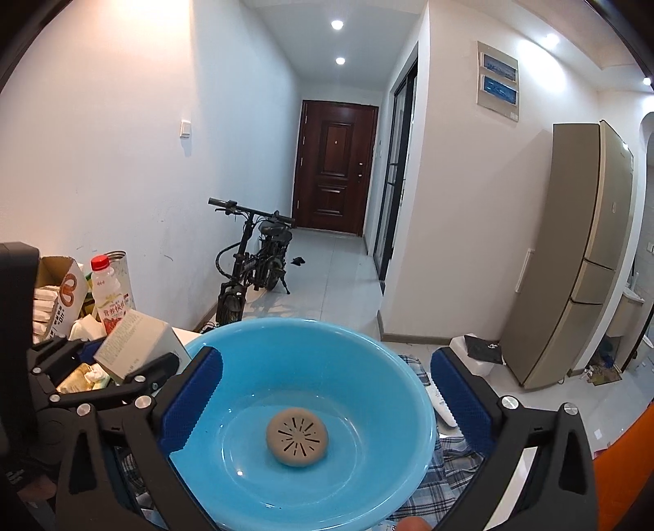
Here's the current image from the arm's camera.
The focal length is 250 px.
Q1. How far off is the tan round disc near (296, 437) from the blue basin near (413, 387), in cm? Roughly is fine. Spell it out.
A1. sixteen centimetres

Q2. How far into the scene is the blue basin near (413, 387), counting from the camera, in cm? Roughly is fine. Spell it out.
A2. twenty-six centimetres

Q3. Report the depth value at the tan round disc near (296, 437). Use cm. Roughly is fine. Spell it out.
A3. twenty-eight centimetres

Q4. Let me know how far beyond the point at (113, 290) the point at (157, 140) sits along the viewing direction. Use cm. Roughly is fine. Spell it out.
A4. forty-nine centimetres

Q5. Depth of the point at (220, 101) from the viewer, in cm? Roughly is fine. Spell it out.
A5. one hundred twenty-one centimetres

